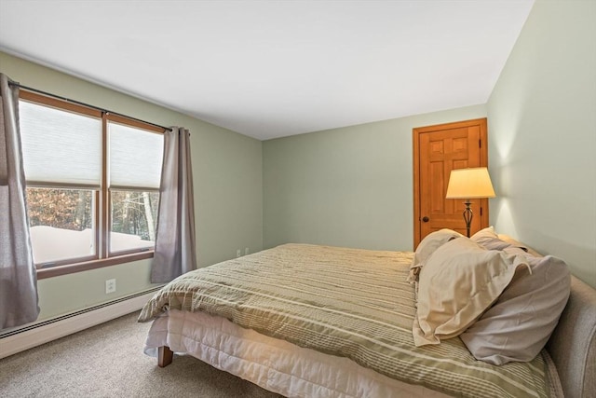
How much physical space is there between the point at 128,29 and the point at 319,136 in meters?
2.81

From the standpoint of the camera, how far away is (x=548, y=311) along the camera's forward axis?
872 millimetres

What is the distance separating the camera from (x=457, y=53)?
2.00 meters

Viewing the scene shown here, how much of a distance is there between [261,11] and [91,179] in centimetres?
228

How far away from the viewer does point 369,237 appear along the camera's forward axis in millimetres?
3623

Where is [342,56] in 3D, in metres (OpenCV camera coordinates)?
(0.36, -1.17, 2.02)

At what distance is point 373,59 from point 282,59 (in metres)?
0.77

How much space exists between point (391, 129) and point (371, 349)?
310cm

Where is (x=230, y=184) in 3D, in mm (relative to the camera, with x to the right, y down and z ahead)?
(-1099, -243, 4004)

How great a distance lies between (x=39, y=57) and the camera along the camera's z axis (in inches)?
80.0

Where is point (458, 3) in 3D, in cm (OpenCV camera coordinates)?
(98, -119, 150)

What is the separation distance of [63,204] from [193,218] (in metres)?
1.24

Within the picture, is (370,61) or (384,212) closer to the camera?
(370,61)

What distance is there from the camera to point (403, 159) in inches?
134

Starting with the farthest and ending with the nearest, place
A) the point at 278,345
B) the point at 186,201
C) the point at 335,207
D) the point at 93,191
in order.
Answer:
the point at 335,207 → the point at 186,201 → the point at 93,191 → the point at 278,345

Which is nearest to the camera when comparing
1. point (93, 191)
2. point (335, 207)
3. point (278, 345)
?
point (278, 345)

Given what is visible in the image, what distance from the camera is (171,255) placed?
300 cm

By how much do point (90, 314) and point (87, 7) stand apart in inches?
99.7

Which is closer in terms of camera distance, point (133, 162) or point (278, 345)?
point (278, 345)

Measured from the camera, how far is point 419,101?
2.90 m

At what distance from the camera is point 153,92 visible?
270 centimetres

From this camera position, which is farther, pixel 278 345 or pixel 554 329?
pixel 278 345

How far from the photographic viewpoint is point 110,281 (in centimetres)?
256
